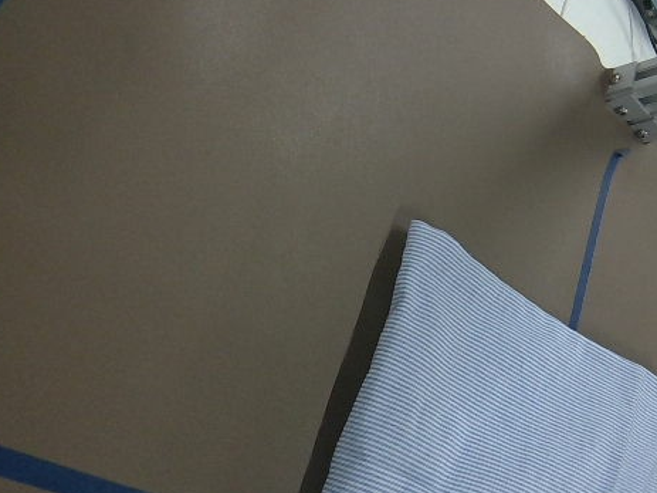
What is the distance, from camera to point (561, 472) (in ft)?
1.420

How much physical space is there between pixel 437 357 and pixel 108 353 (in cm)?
18.5

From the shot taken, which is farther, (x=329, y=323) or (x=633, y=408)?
(x=633, y=408)

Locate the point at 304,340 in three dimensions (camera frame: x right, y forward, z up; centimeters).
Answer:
(-1.2, 33.3, -4.7)

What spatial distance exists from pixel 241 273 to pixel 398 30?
0.180 m

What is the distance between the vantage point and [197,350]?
0.300 metres

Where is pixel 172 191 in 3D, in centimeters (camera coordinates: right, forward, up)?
(-7.0, 30.0, 2.5)

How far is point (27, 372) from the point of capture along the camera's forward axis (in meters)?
0.259

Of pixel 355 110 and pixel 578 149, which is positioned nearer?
pixel 355 110

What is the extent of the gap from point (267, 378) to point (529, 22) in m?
0.322

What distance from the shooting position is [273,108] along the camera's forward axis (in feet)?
1.099

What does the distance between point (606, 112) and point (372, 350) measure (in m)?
0.300

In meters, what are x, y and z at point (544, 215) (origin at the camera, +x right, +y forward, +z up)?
(0.152, 0.456, 0.022)

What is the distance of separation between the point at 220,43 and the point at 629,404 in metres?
0.392

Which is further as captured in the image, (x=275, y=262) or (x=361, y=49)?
(x=361, y=49)

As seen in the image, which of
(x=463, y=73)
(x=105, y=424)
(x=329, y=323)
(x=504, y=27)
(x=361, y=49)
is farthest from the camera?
(x=504, y=27)

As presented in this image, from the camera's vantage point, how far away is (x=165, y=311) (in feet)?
0.961

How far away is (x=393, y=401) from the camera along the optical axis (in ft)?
1.146

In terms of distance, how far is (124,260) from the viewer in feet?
0.933

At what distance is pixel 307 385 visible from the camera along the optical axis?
332 mm

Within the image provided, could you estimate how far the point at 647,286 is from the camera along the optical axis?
0.530 m

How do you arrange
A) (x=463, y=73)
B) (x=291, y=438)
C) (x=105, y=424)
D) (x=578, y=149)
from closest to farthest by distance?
(x=105, y=424), (x=291, y=438), (x=463, y=73), (x=578, y=149)

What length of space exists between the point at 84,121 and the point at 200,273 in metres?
0.081
